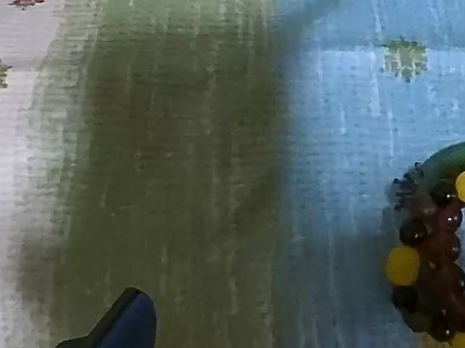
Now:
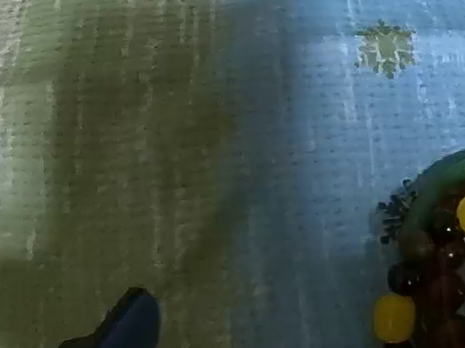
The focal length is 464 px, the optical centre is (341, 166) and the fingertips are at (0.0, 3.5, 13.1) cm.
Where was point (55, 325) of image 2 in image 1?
[121, 260]
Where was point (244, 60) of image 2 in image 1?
[291, 60]
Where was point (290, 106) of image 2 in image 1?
[328, 99]
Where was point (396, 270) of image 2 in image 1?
[406, 226]
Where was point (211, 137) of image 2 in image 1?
[264, 119]
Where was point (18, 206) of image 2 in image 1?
[94, 164]
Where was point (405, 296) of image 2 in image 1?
[412, 248]
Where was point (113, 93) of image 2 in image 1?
[183, 79]
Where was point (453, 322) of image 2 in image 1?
[449, 268]
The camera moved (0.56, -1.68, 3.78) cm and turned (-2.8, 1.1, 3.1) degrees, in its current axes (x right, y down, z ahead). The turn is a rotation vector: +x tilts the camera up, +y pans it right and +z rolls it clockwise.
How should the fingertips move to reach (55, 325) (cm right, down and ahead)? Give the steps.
Same point in image 1: (121, 260)
Lens distortion: too large to triangulate
Depth by eye ~ 11.4 cm
Right of the camera ~ -8.6 cm
Down from the camera ~ 4.8 cm
Offset = (right, down, depth) - fingertips = (-8.6, 4.8, 11.4) - (0.0, 3.5, 13.1) = (-8.6, 1.3, -1.7) cm
If I closed now, would that point be between the fingertips? no
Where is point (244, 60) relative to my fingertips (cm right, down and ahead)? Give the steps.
Same point in image 1: (291, 60)
Lens distortion: too large to triangulate
Depth by eye ~ 15.1 cm
Right of the camera ~ -3.3 cm
Down from the camera ~ -3.6 cm
Offset = (right, down, depth) - fingertips = (-3.3, -3.6, 15.1) - (0.0, 3.5, 13.1) = (-3.3, -7.1, 2.0) cm
If I closed now, would that point be between the fingertips? no
